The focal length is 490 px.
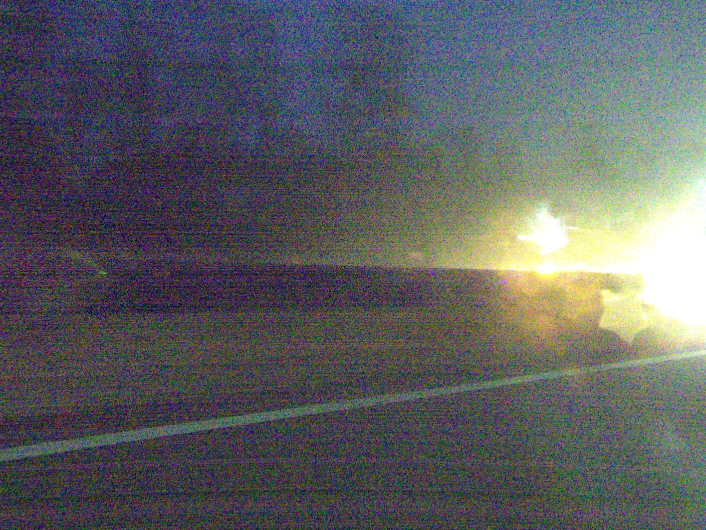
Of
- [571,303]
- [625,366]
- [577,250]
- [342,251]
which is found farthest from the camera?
[342,251]

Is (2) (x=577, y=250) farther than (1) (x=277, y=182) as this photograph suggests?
No

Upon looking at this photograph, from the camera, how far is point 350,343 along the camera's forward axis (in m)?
7.01

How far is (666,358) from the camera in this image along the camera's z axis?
8.74 metres

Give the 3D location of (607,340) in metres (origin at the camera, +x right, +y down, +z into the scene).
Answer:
(5.22, 1.49, 10.23)

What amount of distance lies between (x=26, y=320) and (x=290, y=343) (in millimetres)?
3002

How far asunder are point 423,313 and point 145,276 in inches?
169

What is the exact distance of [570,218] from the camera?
36203 millimetres

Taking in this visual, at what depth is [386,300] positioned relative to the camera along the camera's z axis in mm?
7849

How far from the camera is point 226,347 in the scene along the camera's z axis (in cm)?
606

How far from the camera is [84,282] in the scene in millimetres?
6436

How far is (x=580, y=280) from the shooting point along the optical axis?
12.3m

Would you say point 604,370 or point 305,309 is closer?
point 305,309

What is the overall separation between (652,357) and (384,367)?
17.4 feet

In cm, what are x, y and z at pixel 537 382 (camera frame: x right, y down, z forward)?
(251, 154, 674)

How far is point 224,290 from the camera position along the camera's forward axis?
6.93 metres

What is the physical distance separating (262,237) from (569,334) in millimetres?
38444

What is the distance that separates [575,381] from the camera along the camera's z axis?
6.75m

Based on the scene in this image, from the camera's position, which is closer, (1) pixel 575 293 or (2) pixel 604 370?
(2) pixel 604 370

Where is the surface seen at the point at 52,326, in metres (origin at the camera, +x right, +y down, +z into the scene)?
(-3.13, 0.62, 5.02)

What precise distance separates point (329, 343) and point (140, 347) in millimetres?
2460

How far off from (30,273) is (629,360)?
9276mm

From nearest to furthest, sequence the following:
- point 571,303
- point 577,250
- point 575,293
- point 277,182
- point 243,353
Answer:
point 243,353 < point 571,303 < point 575,293 < point 577,250 < point 277,182
